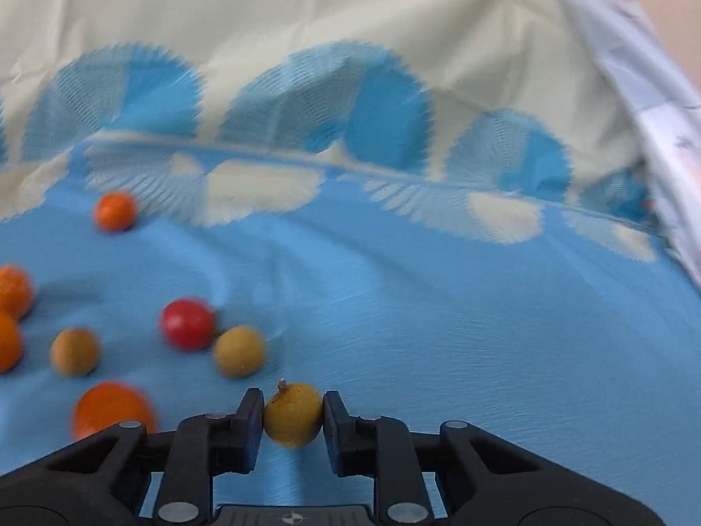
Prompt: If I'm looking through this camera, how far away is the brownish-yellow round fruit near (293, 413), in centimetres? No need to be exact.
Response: 12 centimetres.

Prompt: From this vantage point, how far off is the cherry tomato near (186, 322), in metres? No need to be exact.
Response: 0.21 metres.

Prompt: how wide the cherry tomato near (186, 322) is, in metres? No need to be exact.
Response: 0.03 metres.

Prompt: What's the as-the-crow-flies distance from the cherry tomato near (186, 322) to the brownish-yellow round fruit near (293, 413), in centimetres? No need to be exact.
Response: 11 centimetres.

